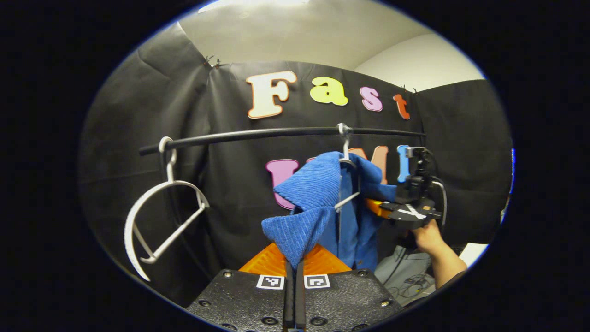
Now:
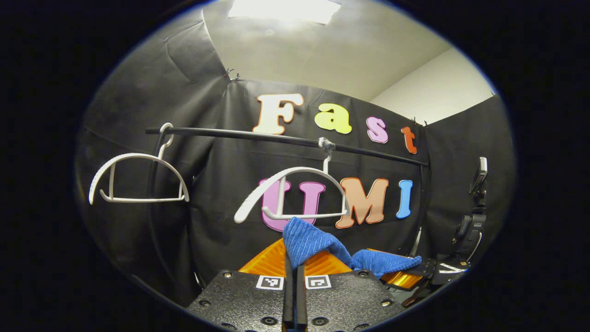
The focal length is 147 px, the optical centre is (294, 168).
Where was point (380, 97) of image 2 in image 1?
[367, 63]
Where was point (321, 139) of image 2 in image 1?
[341, 126]
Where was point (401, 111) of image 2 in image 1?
[390, 79]
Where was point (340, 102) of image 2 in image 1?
[332, 75]
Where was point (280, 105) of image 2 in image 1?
[272, 84]
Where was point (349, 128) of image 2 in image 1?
[345, 100]
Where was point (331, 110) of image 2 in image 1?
[325, 84]
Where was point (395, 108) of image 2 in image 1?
[382, 74]
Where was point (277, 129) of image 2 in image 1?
[274, 109]
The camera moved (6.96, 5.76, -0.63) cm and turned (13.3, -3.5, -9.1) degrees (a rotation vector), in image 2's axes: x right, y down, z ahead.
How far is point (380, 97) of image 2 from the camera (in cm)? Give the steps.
Same point in image 1: (367, 63)
Lens distortion: too large to triangulate
Depth ≈ 174.3 cm
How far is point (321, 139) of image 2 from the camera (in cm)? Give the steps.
Same point in image 1: (341, 126)
Lens distortion: too large to triangulate
Depth ≈ 31.0 cm
